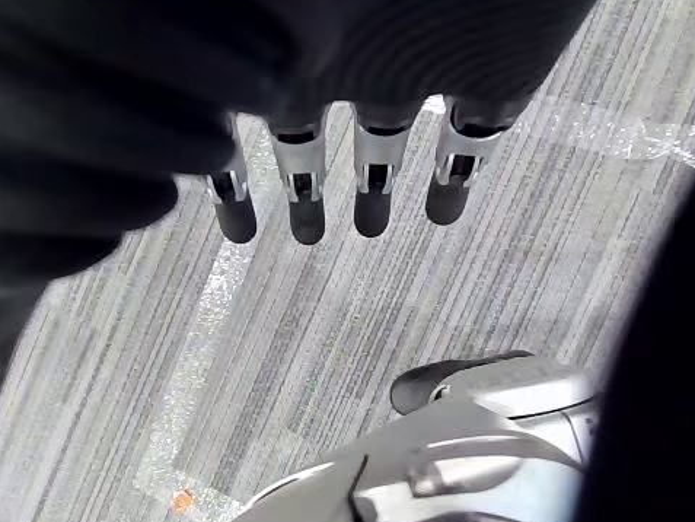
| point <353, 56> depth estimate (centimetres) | 7.6 |
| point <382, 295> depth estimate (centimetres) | 59.8 |
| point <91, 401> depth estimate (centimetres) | 62.7 |
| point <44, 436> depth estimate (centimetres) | 62.8 |
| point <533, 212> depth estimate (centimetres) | 58.8 |
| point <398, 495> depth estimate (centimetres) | 12.6 |
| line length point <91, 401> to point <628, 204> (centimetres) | 78.1 |
